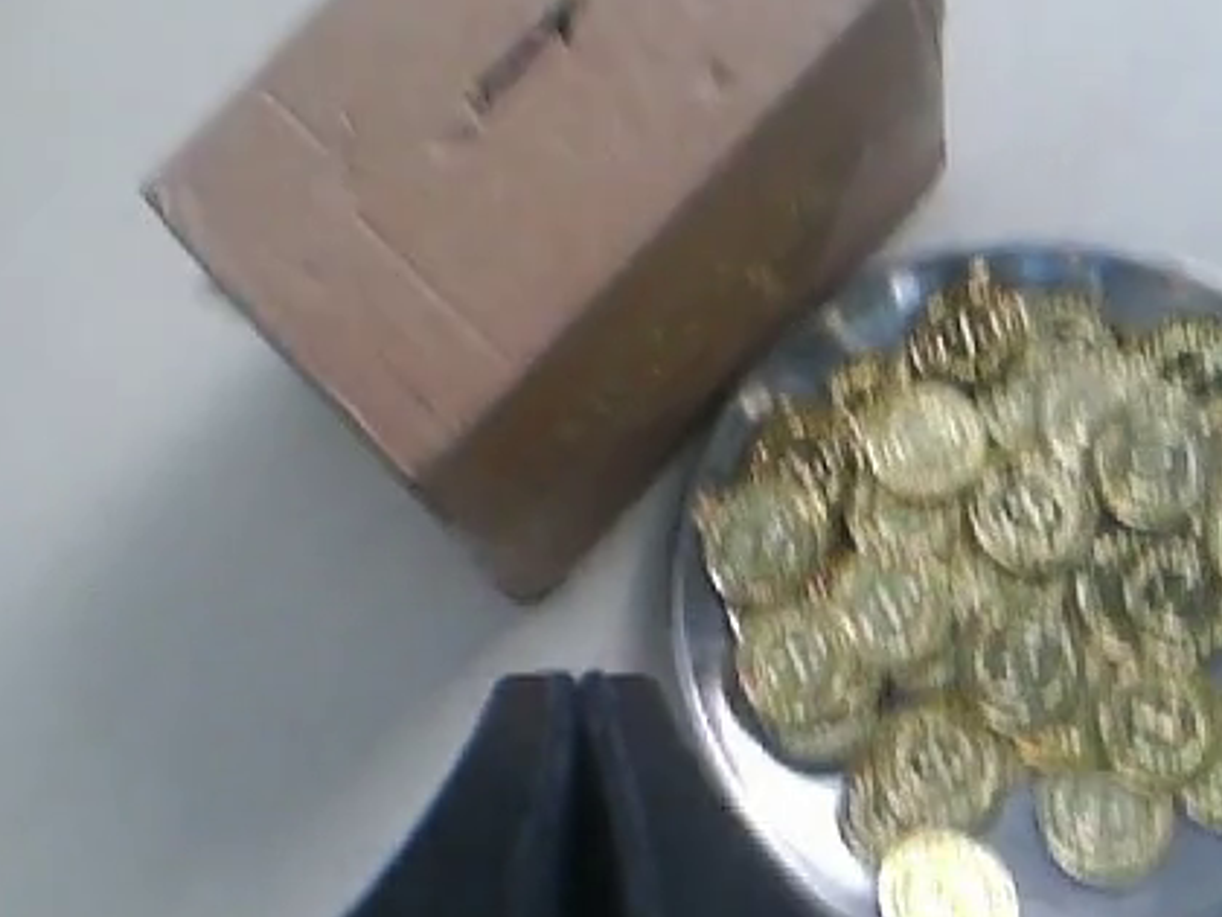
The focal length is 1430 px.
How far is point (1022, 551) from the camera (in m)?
0.403
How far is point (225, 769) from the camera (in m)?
0.458
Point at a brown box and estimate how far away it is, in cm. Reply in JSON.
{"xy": [618, 100], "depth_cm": 38.0}
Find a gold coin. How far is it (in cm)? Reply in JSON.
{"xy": [947, 886], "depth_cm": 37.8}
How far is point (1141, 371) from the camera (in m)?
0.413
